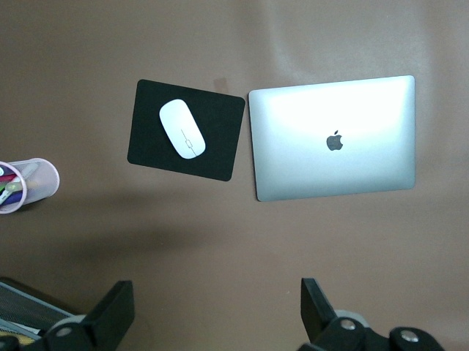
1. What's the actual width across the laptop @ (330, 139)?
21.0 centimeters
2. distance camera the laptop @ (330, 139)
52.8 centimeters
